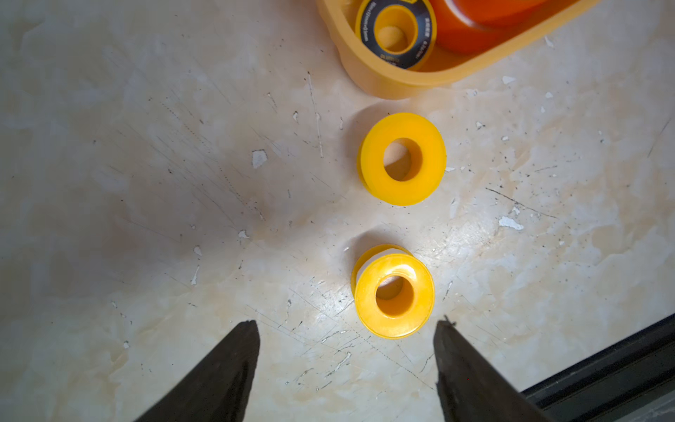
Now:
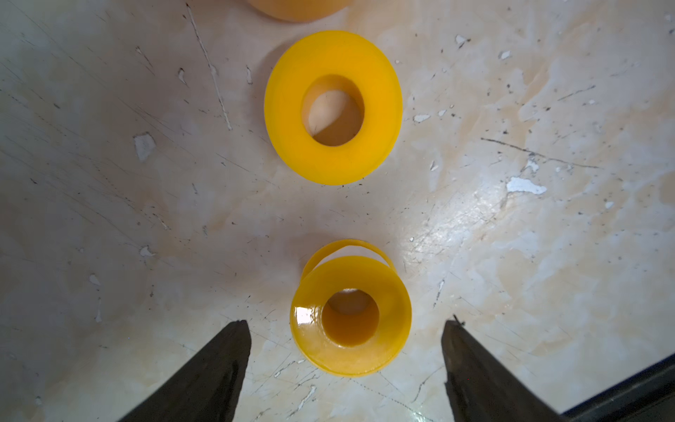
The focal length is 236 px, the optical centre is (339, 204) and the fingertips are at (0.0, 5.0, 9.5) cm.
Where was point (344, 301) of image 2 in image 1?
[389, 285]
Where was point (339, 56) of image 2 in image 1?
[412, 128]
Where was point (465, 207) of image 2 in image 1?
[471, 232]
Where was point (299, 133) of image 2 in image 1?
[380, 170]
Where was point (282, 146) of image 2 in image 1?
[368, 175]
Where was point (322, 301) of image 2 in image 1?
[377, 283]
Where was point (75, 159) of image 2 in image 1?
[206, 160]
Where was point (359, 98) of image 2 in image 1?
[418, 154]
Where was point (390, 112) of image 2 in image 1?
[437, 166]
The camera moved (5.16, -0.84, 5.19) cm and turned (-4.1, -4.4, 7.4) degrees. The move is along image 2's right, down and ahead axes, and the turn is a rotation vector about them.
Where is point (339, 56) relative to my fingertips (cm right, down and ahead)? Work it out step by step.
In image 1: (412, 128)
Lens distortion: small
With the camera's turn undone = (412, 128) rotated by (4.1, 4.4, -7.4) degrees = (422, 96)
Parallax in x = 422 - 339 = 83 px
Pixels from centre = 422 - 339 = 83 px
Depth = (focal length * move right - pixels from centre * move ahead) / parallax = (236 * 5.16 - 83 * 5.19) / 83 = (1217.76 - 430.77) / 83 = 786.99 / 83 = 9.5 cm
Right of the camera ≈ 0.0 cm
Down from the camera ≈ -5.6 cm
Offset = (right, down, depth) - fingertips = (0.0, -5.6, 9.5) - (0.0, 5.0, 9.5) = (0.0, -10.6, 0.0) cm
Would closing now pinch that exact spot? no
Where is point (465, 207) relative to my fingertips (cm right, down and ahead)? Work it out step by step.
In image 1: (471, 232)
Lens distortion: small
With the camera's turn undone = (471, 232) rotated by (4.1, 4.4, -7.4) degrees = (497, 197)
Parallax in x = 497 - 465 = 32 px
Pixels from centre = 497 - 339 = 158 px
Depth = (focal length * move right - pixels from centre * move ahead) / parallax = (236 * 5.16 - 158 * 5.19) / 32 = (1217.76 - 820.02) / 32 = 397.74 / 32 = 12.4 cm
Right of the camera = (x - centre x) * depth / focal length = (465 - 339) * 12.4 / 236 = 6.6 cm
Down from the camera = (y - centre y) * depth / focal length = (207 - 204) * 12.4 / 236 = 0.2 cm
Offset = (right, down, depth) - fingertips = (6.6, 0.2, 12.4) - (0.0, 5.0, 9.5) = (6.6, -4.8, 2.9) cm
Would closing now pinch that exact spot? no
